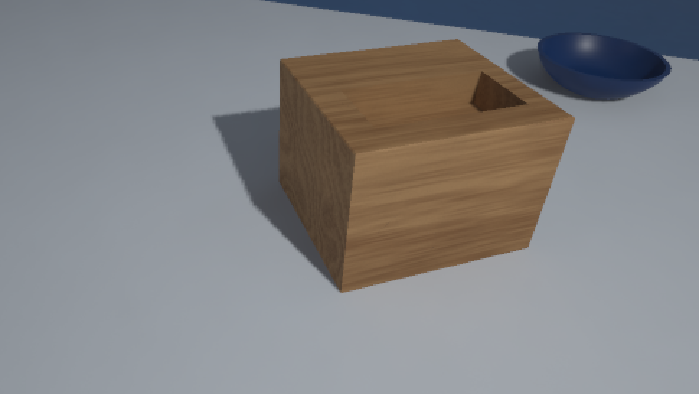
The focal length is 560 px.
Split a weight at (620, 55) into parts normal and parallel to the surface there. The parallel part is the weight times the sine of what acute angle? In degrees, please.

55 deg.

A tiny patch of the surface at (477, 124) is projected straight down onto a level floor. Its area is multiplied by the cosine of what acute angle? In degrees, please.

1 deg.

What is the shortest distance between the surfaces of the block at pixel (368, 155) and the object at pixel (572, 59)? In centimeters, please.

11.4cm.

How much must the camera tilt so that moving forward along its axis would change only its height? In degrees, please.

54 deg.

